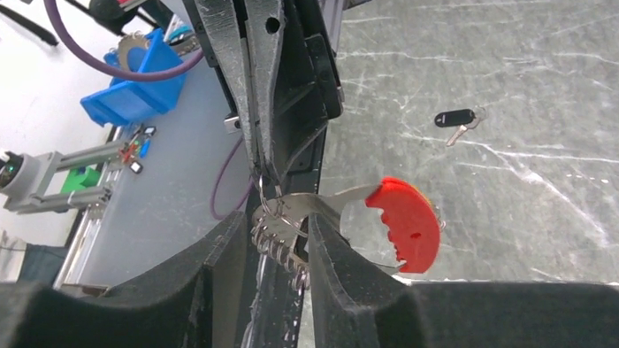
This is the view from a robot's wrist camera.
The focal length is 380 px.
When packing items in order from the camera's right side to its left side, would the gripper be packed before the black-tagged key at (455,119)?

No

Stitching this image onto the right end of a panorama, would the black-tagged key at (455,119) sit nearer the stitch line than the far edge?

No

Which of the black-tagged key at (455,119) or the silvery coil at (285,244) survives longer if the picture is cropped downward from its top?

The silvery coil

